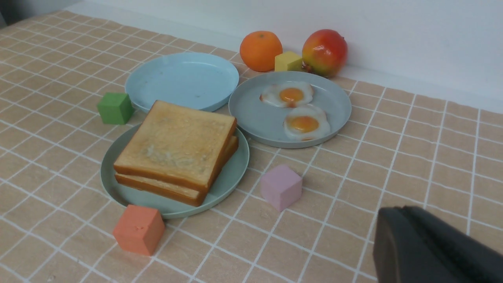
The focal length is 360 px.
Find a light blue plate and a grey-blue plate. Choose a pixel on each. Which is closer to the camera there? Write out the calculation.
Light blue plate: pixel (189, 79), depth ≈ 62.6 cm
Grey-blue plate: pixel (261, 117), depth ≈ 54.5 cm
Compare the depths: 54.5 < 62.6
Closer: grey-blue plate
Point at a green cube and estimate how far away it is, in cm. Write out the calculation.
Pixel: (116, 109)
Edges: (115, 93), (115, 124)
Size in pixels = 124 - 93 = 31 px
Actual size ≈ 4.6 cm
Depth = focal length × actual size / size in pixels = 360 × 4.6 / 31 = 53.4 cm
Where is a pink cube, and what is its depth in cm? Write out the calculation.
Pixel: (280, 181)
Edges: (266, 173), (296, 200)
Size in pixels = √((296 - 266)² + (200 - 173)²) = 40 px
Actual size ≈ 4.9 cm
Depth = focal length × actual size / size in pixels = 360 × 4.9 / 40 = 44.1 cm
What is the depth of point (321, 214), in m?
0.412
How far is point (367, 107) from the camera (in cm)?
56.3
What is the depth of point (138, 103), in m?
0.562
